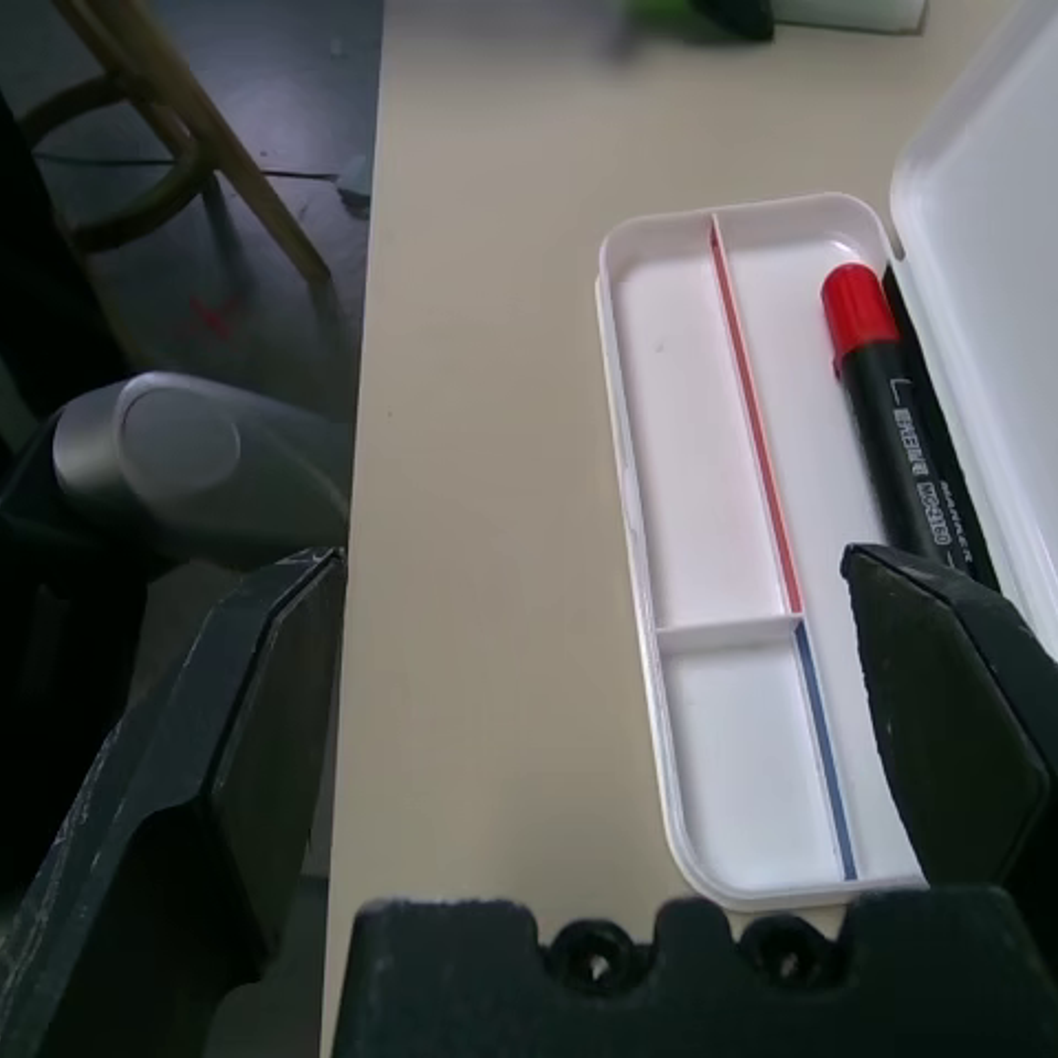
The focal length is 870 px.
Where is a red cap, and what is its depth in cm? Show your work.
Location: (858, 309)
Edge pixels: (829, 323), (886, 304)
Span in pixels = √((886 - 829)² + (323 - 304)²) = 60 px
Actual span ≈ 1.6 cm
Distance from the camera = focal length × actual span / span in pixels = 870 × 1.6 / 60 = 23.2 cm
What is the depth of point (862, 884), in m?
0.184
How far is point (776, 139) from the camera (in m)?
0.295
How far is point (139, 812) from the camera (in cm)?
7.3
